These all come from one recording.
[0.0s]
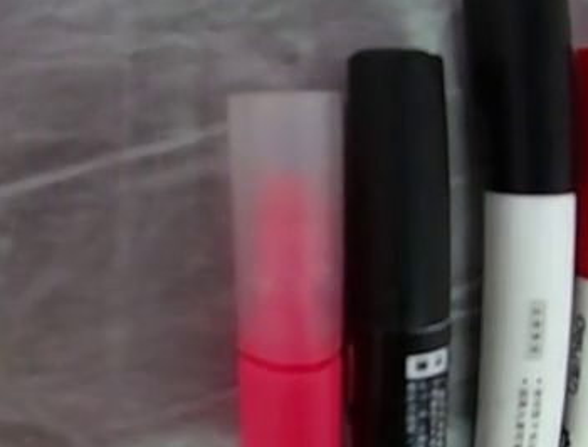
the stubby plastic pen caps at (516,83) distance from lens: 4 inches
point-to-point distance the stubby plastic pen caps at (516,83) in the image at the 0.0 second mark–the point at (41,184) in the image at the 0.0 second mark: 3 inches
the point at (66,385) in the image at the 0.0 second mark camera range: 4 inches
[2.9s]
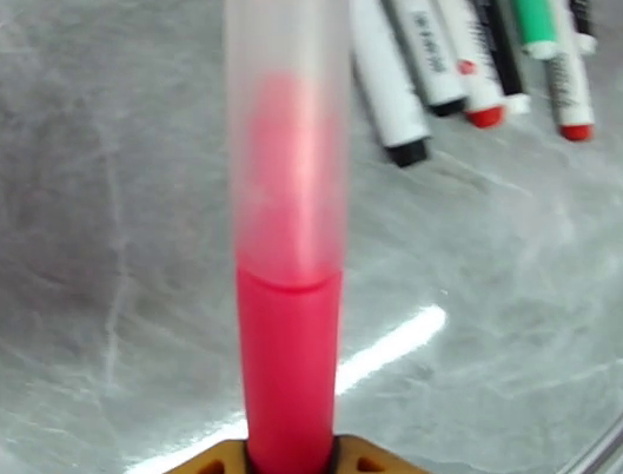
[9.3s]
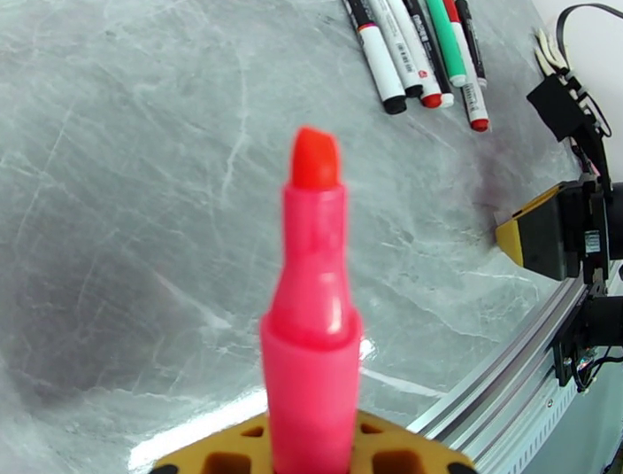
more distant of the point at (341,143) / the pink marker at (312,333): The point at (341,143)
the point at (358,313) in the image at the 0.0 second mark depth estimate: 4 inches
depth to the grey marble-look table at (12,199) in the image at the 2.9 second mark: 5 inches
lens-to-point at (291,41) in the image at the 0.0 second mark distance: 4 inches
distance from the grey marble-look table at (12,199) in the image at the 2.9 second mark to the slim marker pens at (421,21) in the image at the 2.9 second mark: 6 inches
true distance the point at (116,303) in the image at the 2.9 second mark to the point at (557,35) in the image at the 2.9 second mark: 8 inches
